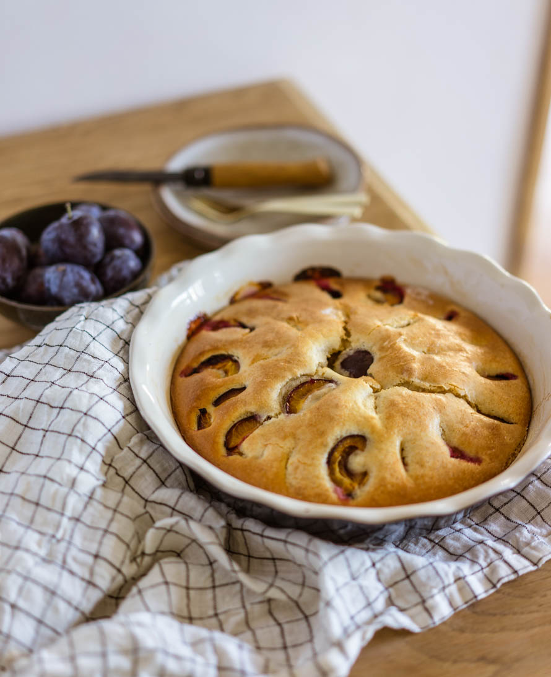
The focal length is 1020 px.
point 530,35 range from camera ... 118.6 centimeters
Euclidean distance the knife with wooden handle at 226,174 to point 205,59 ... 21.3 centimeters
viewer distance to point 332,459 ... 60.4 centimeters
depth of the baked plum slice at 343,465 ... 60.6 centimeters
depth reading for the whole purple plum at 73,240 ... 70.5 centimeters
